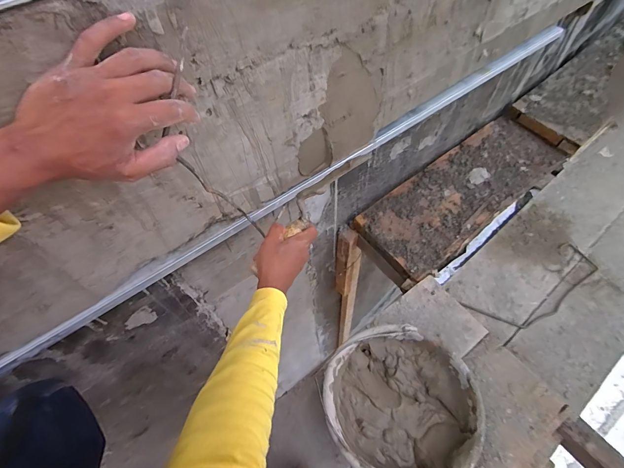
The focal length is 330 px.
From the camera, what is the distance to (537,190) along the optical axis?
3.287 ft

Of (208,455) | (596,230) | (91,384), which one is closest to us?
(208,455)

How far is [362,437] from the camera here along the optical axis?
56.9cm

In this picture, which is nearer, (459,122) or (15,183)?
(15,183)

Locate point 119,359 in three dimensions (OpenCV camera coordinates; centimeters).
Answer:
(-44.3, 29.0, 75.8)

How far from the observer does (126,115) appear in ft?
0.975

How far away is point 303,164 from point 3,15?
0.423 m

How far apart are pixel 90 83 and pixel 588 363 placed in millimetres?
1017

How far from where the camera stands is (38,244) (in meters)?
0.408

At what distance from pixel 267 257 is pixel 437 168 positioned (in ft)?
2.487

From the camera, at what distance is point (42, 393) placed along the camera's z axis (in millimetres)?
548

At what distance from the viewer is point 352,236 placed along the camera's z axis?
0.997 metres

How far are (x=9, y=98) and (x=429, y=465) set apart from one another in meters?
0.707

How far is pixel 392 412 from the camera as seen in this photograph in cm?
57.9

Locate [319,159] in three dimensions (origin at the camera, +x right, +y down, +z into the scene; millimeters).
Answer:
(14, -142, 632)

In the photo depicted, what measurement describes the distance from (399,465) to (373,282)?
1230 millimetres

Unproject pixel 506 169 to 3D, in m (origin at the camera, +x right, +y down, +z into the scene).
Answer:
(0.619, -0.205, 1.049)

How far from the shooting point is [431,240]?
0.921 metres

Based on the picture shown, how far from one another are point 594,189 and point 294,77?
1006mm

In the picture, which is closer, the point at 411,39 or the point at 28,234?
the point at 28,234

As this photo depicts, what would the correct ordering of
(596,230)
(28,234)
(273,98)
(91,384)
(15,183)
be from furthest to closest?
(596,230) → (91,384) → (273,98) → (28,234) → (15,183)

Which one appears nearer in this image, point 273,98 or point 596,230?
point 273,98

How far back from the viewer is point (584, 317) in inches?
31.16
